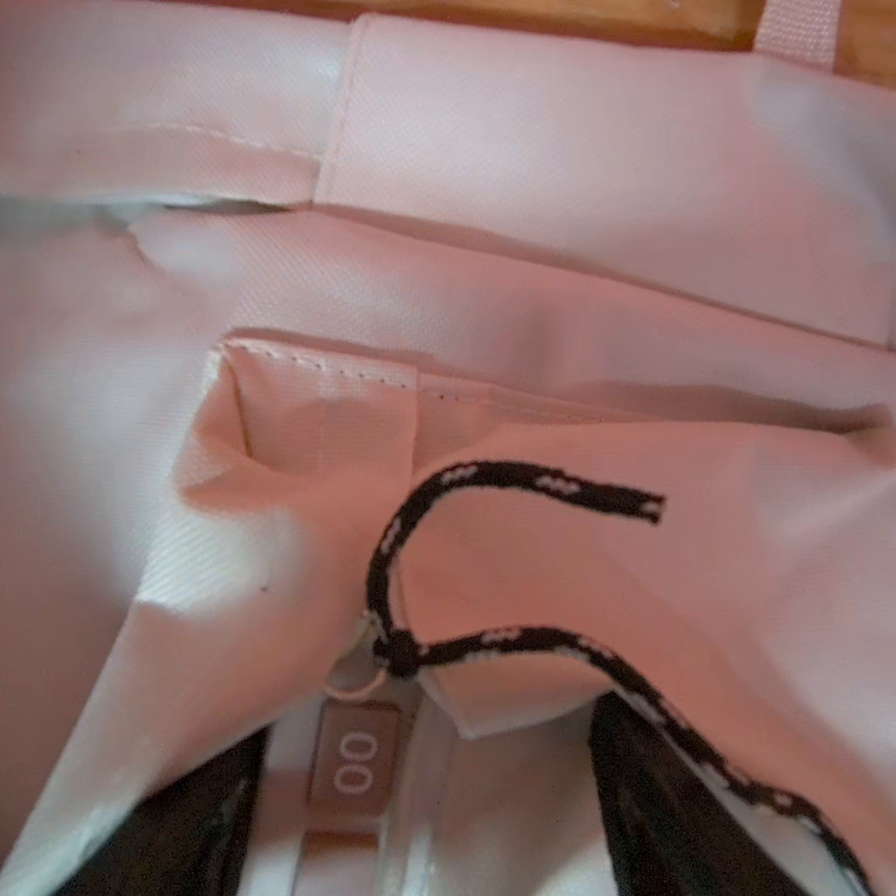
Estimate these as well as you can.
Suppose the image is cut in two down the middle and only the left piece is saved. Is the white strap near (793, 35) in the saved piece?
Answer: No
Suppose the left side of the image were blacked out. Would the white strap near (793, 35) be hidden?
Answer: No
